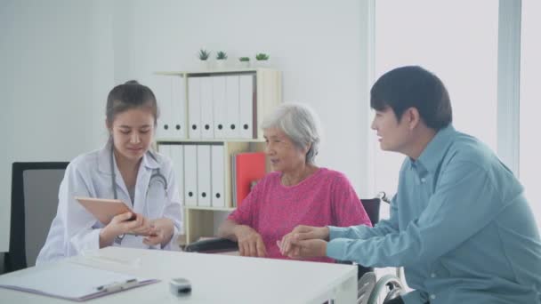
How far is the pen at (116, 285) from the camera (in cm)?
142.3
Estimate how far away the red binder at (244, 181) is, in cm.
396.7
